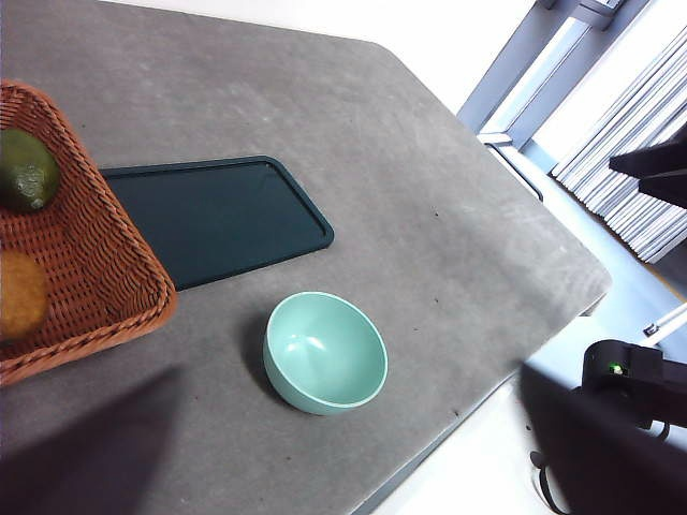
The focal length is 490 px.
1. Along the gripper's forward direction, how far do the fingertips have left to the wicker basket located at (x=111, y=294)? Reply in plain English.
Roughly 269 mm ahead of the tips.
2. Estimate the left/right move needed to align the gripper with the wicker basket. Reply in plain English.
Something like 203 mm left.
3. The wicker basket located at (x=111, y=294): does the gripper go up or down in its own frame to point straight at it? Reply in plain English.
Move the gripper down.
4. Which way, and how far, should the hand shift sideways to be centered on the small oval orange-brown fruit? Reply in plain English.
234 mm left, roughly.
